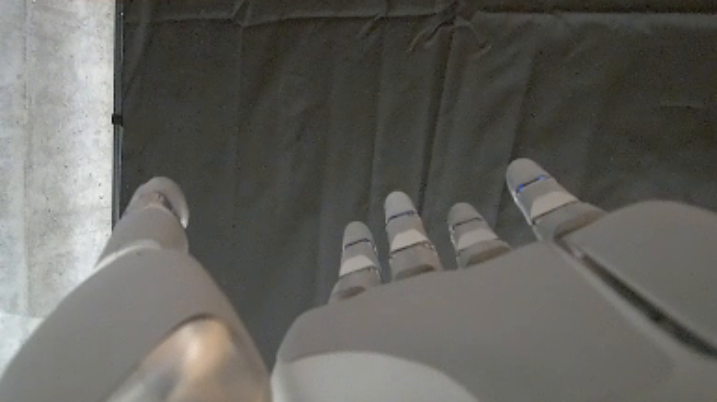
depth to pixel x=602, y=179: 57.2 centimetres
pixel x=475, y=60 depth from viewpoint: 60.7 centimetres
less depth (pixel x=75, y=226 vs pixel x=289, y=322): pixel x=289, y=322
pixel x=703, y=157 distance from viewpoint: 53.5 centimetres
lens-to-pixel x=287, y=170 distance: 74.7 centimetres
